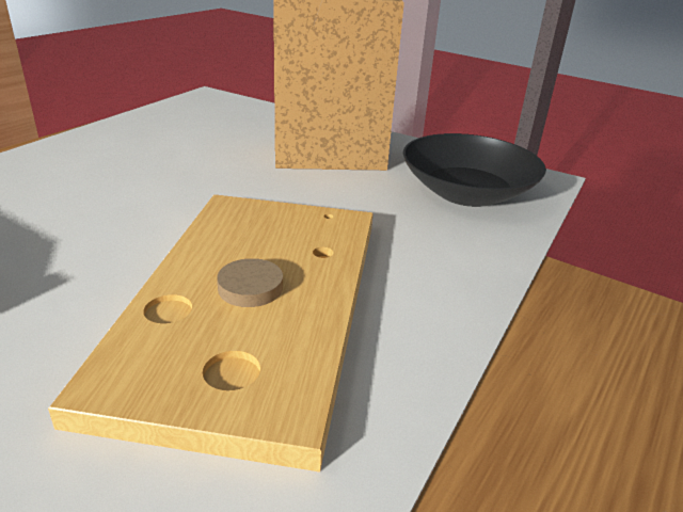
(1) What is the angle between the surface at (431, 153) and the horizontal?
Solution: 46 degrees
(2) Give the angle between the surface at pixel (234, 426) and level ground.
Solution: 0 degrees
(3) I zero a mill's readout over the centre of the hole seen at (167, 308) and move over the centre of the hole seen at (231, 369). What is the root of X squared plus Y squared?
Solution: 5.6 centimetres
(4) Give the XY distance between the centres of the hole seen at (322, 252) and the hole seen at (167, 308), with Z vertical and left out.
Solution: 9.6 centimetres
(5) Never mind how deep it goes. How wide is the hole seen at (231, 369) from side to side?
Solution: 2.5 centimetres
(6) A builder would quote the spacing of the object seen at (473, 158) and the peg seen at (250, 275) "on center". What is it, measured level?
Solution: 21.6 centimetres
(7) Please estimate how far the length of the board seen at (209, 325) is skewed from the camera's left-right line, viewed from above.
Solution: 82 degrees
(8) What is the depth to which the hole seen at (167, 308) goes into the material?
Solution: 0.4 centimetres
